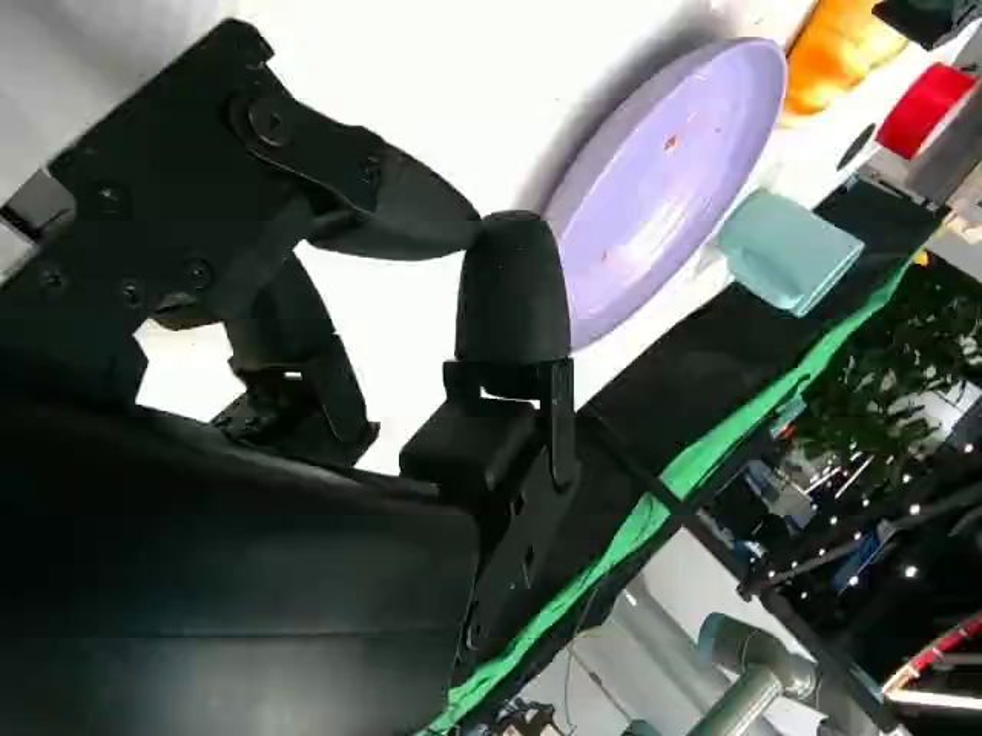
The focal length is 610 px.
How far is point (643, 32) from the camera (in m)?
0.248
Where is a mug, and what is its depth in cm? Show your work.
Location: (786, 253)
Endpoints: (758, 295), (809, 210)
Apparent size = √((809 - 758)² + (295 - 210)²) = 99 px
Real size ≈ 8.0 cm
Depth = focal length × real size / apparent size = 610 × 8.0 / 99 = 49.3 cm
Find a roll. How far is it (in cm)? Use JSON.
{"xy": [835, 48], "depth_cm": 33.9}
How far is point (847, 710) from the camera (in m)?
1.339
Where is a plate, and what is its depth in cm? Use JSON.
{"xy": [675, 170], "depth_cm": 35.4}
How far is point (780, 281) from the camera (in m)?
0.486
